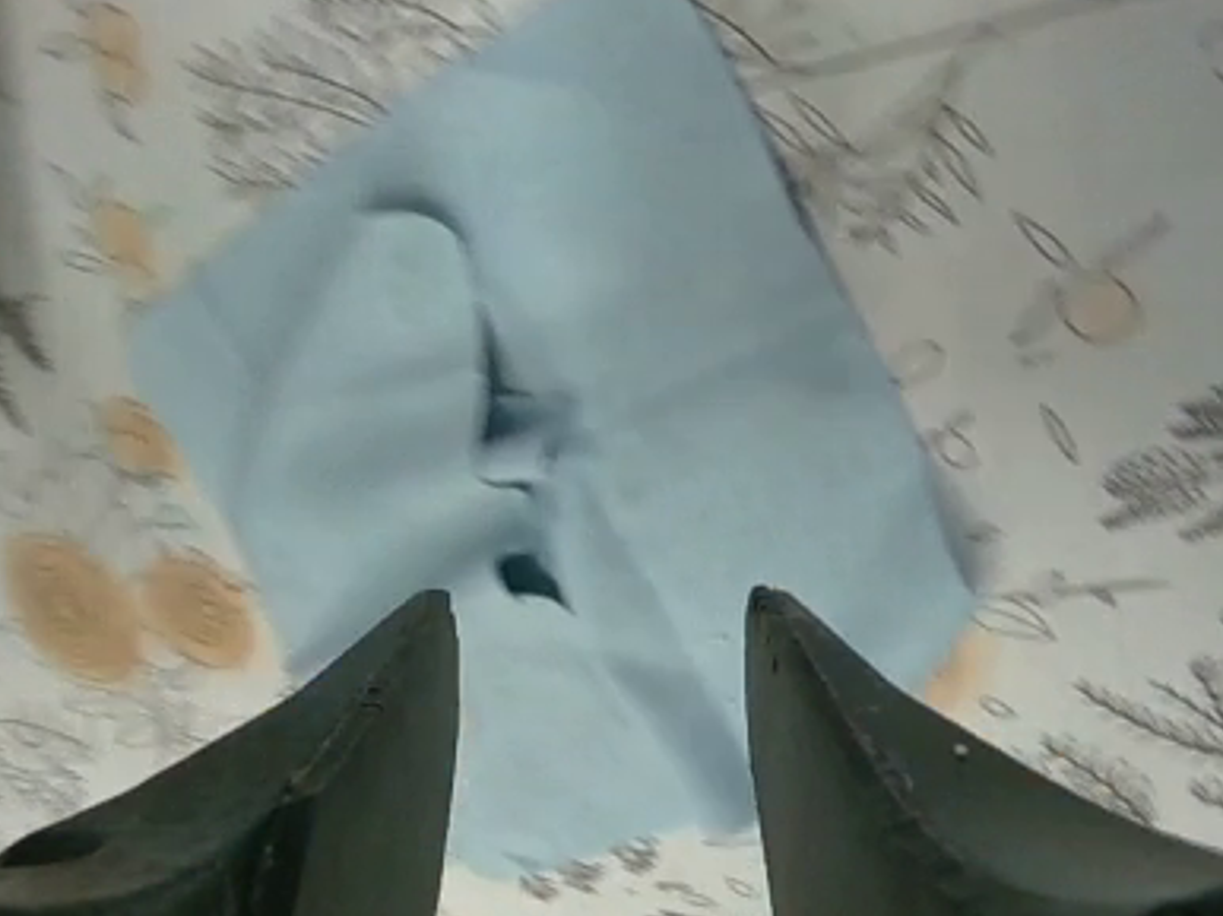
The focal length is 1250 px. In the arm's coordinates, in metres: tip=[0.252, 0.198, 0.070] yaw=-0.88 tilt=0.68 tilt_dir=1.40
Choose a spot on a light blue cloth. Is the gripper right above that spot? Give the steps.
Light blue cloth: pixel (543, 366)
Where the gripper would land: (757, 478)
Offset right in the image ≈ -0.036 m
Offset up in the image ≈ 0.014 m
Image right, in the arm's axes = (cos(yaw), sin(yaw)) = (cos(-0.88), sin(-0.88)) = (0.637, -0.771)
Image up, in the arm's axes = (-sin(yaw), cos(yaw)) = (0.771, 0.637)
Move = offset right × image right + offset up × image up = -0.036 × (0.637, -0.771) + 0.014 × (0.771, 0.637) = (-0.012, 0.037) m
Target = tip + move = (0.252, 0.198) + (-0.012, 0.037) = (0.240, 0.235) m
Length of the move = √((-0.012)² + 0.037²) = 0.039 m
Lined up (within 0.02 m)? 0.039 ≥ 0.02, so no
